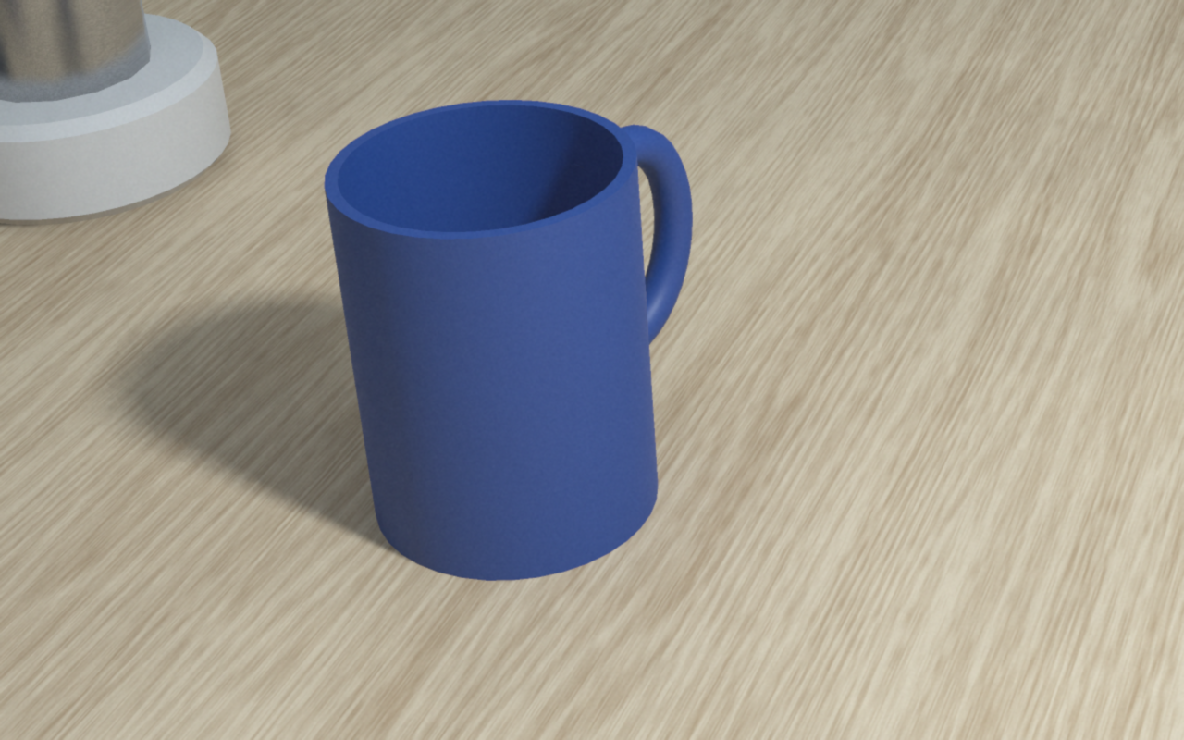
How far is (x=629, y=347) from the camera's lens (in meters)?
0.452

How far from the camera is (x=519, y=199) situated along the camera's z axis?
0.486 m

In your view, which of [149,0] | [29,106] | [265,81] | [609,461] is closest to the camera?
[609,461]

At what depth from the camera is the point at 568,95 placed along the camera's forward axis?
69.6 cm

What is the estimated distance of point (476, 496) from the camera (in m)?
0.452

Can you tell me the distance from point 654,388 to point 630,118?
172 millimetres

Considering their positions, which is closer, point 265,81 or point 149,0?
point 265,81

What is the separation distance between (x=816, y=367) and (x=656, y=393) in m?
0.044

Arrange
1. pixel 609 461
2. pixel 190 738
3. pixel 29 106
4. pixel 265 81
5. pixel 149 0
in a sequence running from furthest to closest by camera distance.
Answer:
pixel 149 0
pixel 265 81
pixel 29 106
pixel 609 461
pixel 190 738

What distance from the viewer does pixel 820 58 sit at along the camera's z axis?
2.324 ft

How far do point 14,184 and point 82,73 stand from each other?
42 mm

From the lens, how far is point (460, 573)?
46.5 cm

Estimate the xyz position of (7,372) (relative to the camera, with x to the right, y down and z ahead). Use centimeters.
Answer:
(-16.4, 0.1, 56.1)

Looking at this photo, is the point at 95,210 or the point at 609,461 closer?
the point at 609,461

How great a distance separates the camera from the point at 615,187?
17.00 inches

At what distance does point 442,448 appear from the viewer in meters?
0.447

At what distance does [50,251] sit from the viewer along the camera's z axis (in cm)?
62.3

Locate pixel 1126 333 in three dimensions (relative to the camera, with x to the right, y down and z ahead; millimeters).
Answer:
(144, -10, 537)

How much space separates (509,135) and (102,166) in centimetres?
20.3

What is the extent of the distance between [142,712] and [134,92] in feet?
0.869

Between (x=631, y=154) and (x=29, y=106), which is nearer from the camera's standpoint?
(x=631, y=154)

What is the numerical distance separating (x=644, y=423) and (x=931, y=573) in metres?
0.075

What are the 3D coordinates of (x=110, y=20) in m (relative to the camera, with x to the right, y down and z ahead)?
(-0.153, -0.111, 0.634)
